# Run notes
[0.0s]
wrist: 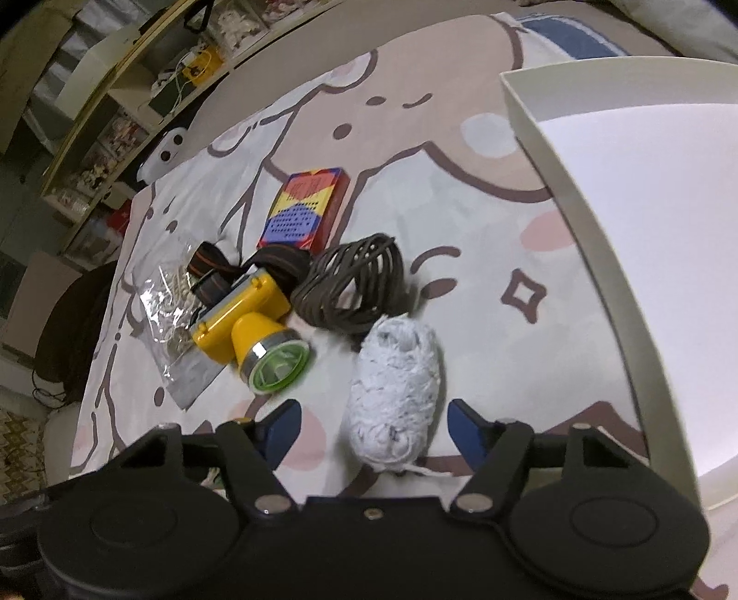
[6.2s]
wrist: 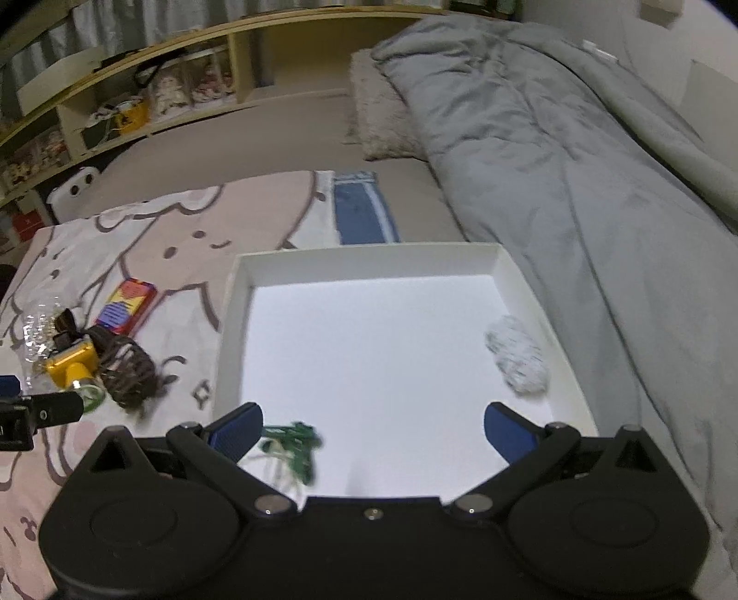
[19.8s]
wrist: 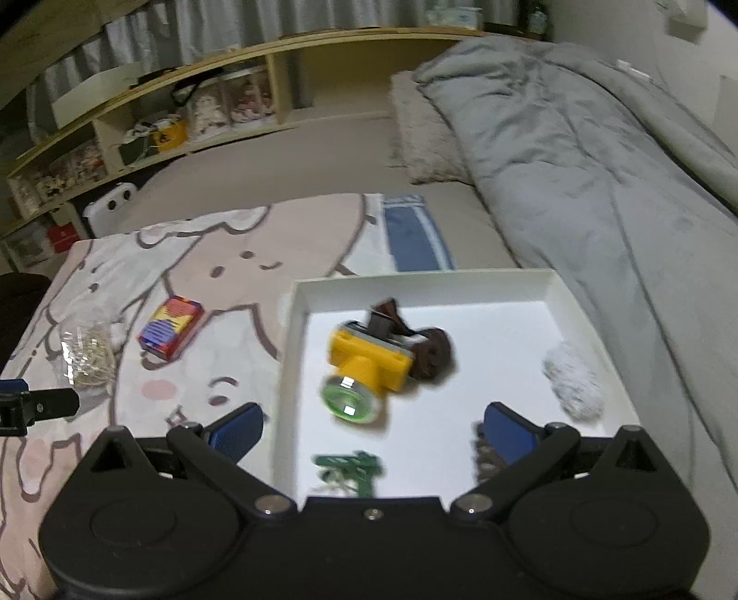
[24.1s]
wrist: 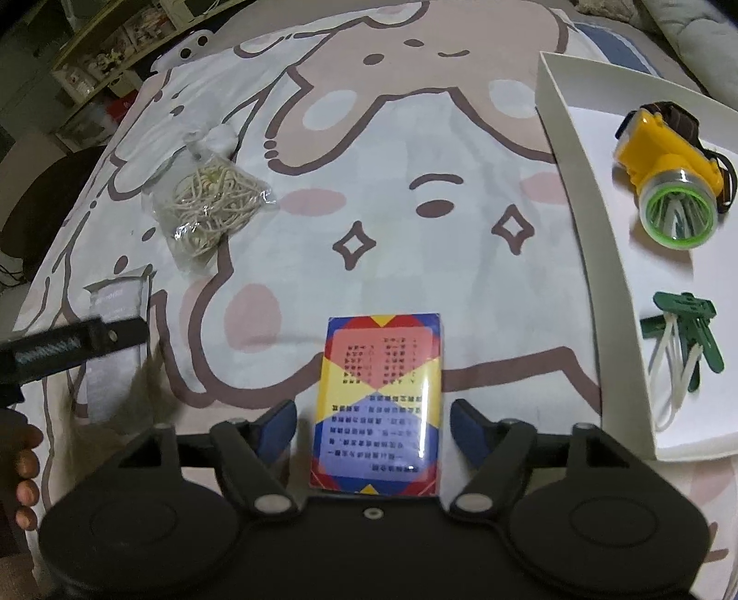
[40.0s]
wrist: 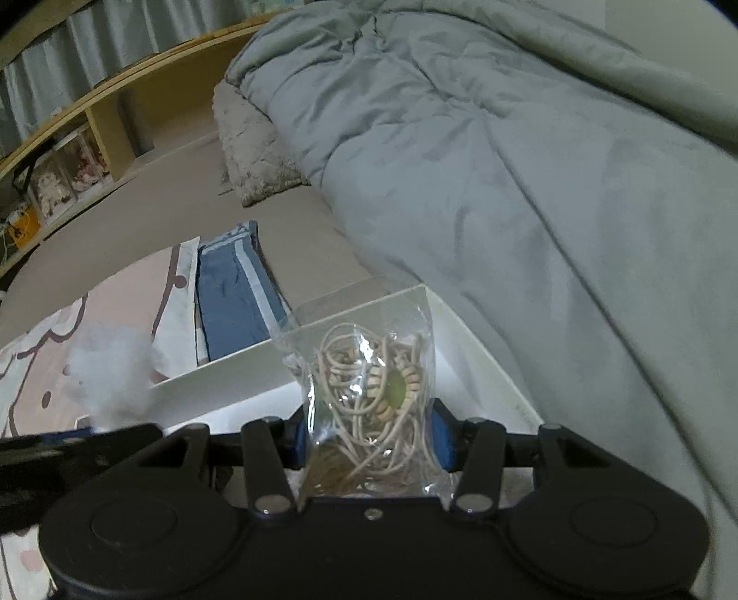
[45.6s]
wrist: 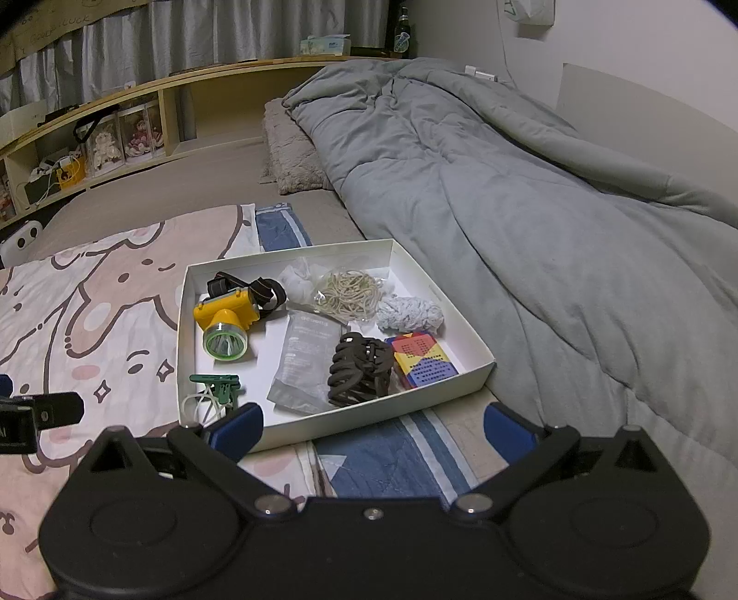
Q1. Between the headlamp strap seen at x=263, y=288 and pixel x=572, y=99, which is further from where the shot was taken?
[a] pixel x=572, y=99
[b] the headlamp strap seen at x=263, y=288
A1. a

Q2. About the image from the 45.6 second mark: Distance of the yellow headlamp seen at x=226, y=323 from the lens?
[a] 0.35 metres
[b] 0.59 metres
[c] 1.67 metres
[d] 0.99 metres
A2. a

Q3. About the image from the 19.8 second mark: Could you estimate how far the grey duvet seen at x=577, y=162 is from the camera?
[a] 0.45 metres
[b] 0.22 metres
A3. a

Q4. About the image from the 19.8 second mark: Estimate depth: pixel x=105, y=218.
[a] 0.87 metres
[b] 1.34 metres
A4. a

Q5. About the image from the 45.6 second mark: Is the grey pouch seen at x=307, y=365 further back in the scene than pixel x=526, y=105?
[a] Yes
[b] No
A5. b

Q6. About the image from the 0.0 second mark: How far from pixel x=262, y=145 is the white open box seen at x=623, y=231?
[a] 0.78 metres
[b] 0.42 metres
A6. b

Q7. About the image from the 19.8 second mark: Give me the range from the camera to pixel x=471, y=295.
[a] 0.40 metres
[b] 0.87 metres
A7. a

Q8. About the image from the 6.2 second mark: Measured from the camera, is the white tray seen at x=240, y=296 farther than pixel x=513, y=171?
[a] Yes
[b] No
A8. b

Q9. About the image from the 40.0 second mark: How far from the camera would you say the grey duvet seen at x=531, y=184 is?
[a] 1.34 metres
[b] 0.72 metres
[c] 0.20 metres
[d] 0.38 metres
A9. c

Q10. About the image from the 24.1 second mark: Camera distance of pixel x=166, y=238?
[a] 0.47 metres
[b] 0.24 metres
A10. b

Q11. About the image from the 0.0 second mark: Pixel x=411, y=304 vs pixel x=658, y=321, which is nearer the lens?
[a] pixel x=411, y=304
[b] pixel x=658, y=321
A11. b

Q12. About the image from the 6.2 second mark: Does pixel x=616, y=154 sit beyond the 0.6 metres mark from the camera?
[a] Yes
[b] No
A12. b

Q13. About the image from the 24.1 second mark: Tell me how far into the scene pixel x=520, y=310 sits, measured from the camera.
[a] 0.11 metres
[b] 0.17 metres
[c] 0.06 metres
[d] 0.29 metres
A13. b

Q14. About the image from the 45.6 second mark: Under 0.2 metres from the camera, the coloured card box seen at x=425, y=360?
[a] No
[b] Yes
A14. a

